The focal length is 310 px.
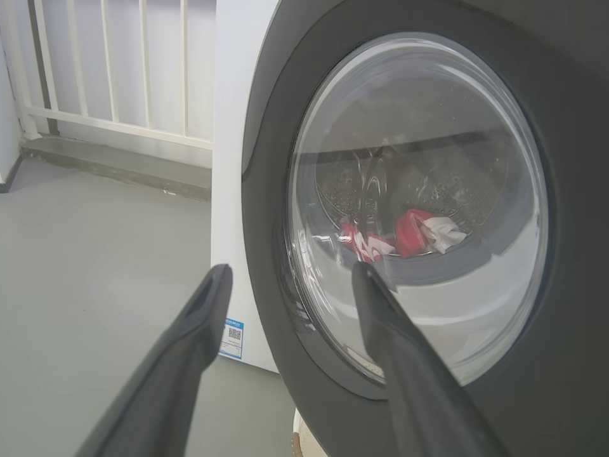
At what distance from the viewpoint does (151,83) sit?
1.33 meters

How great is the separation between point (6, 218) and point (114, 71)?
0.76m

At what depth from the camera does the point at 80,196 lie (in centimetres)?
136.8

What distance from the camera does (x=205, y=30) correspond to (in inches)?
47.38

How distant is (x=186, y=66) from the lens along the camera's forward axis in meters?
1.28

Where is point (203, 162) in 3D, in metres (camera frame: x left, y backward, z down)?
(0.493, -1.507, -0.320)

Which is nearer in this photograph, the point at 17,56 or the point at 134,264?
the point at 134,264

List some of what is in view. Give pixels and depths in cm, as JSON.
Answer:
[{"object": "white railing", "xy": [108, 64], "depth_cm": 132.4}]

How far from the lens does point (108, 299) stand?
0.82 m

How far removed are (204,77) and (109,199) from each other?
2.301 feet

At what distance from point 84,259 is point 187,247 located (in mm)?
330

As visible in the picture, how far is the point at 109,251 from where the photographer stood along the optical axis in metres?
1.03

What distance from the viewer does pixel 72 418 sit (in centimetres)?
52.5

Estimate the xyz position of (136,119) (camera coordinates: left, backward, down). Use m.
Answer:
(0.781, -1.412, -0.510)

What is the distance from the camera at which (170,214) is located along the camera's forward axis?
4.325 feet

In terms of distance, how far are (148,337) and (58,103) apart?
141.1 centimetres

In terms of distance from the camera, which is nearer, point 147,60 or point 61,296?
point 61,296

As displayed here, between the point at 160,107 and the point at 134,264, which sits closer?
the point at 134,264
